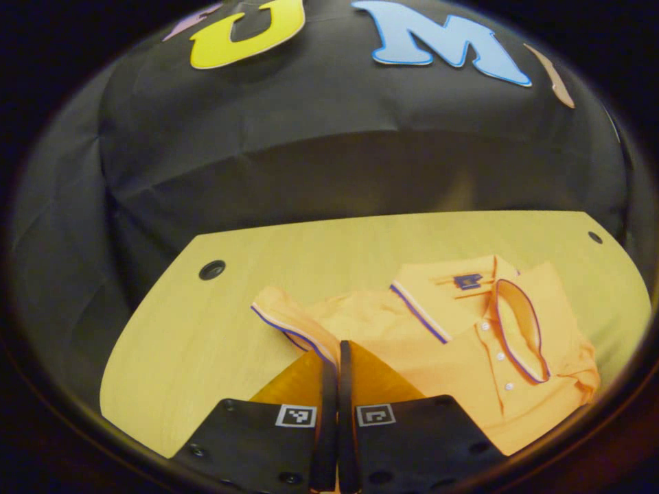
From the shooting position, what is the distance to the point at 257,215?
19.46 inches

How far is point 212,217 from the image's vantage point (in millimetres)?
510

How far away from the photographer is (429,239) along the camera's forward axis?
0.355 m

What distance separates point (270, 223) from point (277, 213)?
0.035 m

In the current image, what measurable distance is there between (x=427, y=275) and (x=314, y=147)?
1.121 feet

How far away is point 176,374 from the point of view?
0.180 m

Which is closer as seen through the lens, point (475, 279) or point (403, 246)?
point (475, 279)

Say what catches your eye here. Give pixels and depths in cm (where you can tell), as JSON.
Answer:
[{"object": "sleeve", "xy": [291, 326]}, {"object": "small dark blue label", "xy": [466, 280], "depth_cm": 24.5}, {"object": "collar", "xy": [425, 309], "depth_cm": 22.8}, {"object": "placket", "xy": [517, 329]}, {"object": "pale yellowish wood-grain bench", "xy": [198, 357], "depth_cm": 20.7}, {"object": "orange shirt", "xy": [445, 350], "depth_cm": 18.0}]

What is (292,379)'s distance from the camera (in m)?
0.093

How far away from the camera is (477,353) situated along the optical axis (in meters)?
0.162

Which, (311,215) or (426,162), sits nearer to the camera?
(426,162)

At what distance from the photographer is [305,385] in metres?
0.087

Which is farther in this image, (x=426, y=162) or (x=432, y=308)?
(x=426, y=162)

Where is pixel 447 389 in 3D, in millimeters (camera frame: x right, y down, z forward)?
(109, 149, 140)

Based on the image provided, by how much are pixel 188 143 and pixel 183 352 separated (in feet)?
1.725

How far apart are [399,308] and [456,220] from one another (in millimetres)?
271

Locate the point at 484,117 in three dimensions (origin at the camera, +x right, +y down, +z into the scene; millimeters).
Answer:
(323, -315, 296)

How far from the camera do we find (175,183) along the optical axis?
18.42 inches
